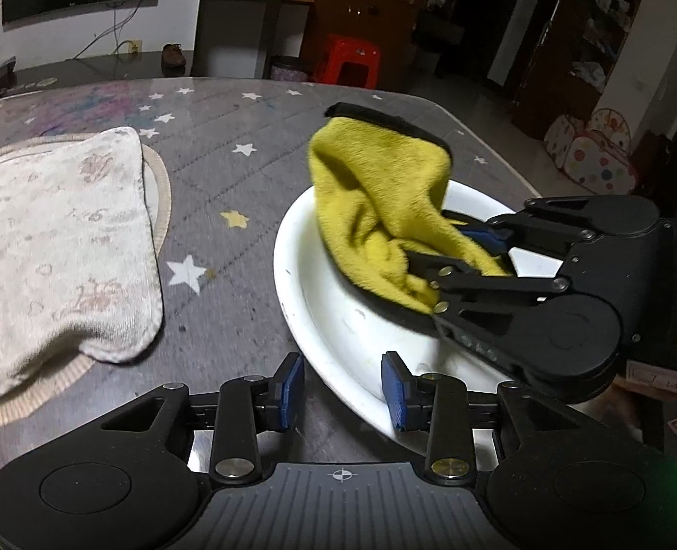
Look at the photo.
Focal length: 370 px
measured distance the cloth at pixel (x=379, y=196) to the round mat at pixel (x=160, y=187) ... 172 mm
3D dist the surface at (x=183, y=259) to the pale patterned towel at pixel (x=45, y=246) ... 110 mm
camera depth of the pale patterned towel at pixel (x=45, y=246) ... 195 mm
